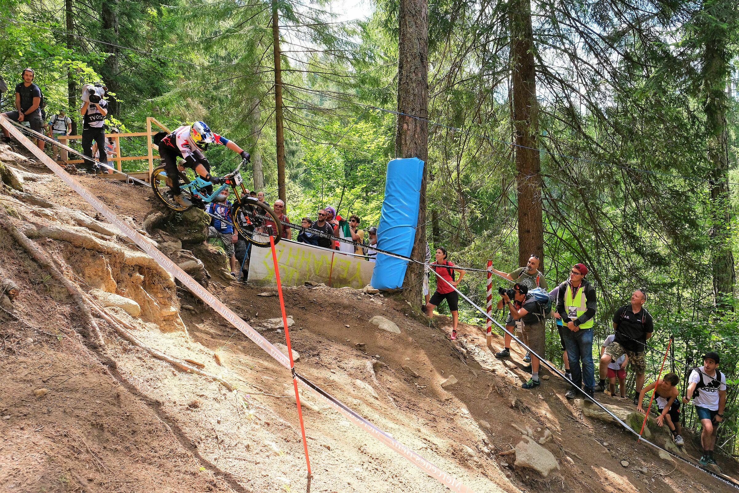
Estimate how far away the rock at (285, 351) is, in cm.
460.0
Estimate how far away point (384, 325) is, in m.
6.025
